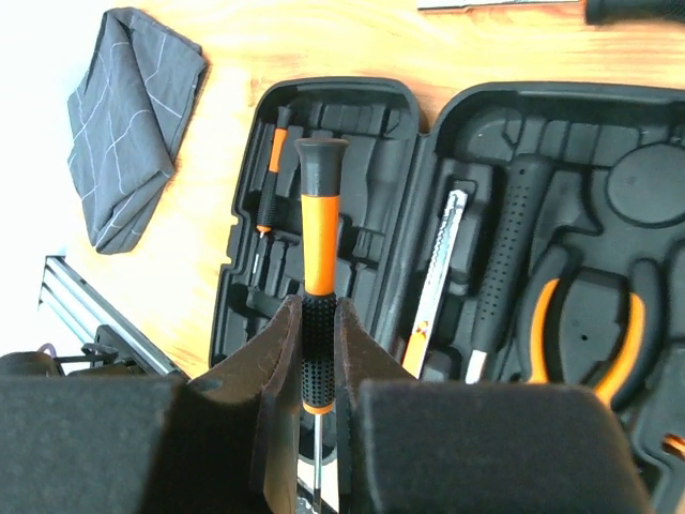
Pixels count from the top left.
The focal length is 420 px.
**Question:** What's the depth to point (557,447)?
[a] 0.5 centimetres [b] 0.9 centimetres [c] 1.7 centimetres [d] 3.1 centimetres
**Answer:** [d] 3.1 centimetres

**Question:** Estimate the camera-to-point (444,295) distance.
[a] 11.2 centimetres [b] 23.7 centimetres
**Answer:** [b] 23.7 centimetres

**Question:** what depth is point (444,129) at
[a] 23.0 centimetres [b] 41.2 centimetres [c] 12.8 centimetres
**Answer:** [a] 23.0 centimetres

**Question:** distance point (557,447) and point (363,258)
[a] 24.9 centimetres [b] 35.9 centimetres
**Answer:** [a] 24.9 centimetres

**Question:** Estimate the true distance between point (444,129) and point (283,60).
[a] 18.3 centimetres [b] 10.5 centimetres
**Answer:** [a] 18.3 centimetres

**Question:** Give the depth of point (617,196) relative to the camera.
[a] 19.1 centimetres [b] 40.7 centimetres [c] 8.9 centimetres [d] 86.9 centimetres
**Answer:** [a] 19.1 centimetres

